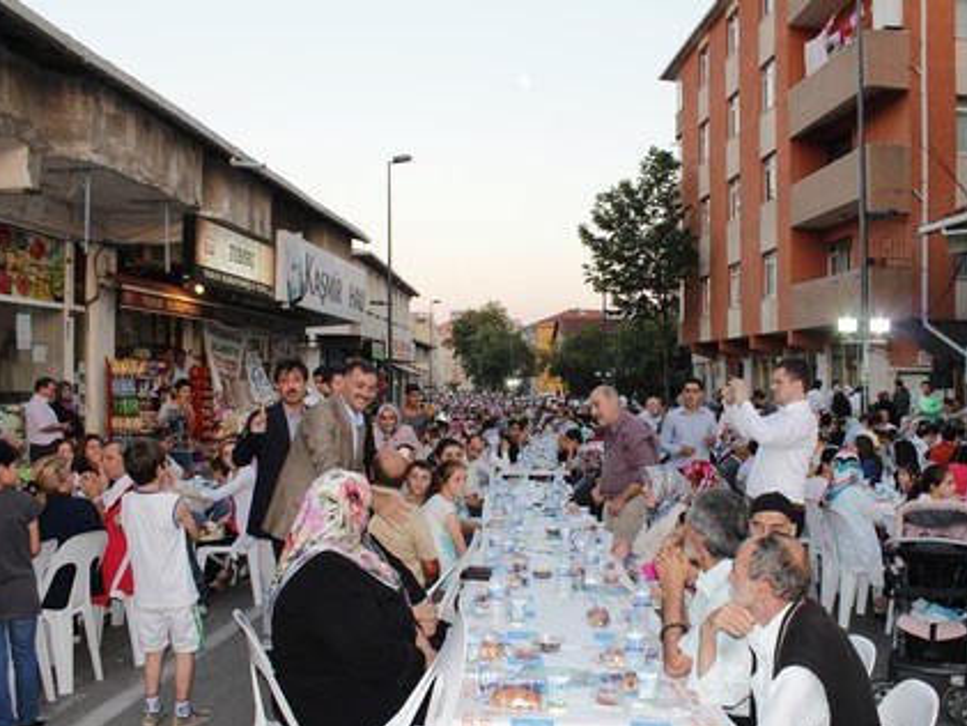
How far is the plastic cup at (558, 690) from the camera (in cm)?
349.6
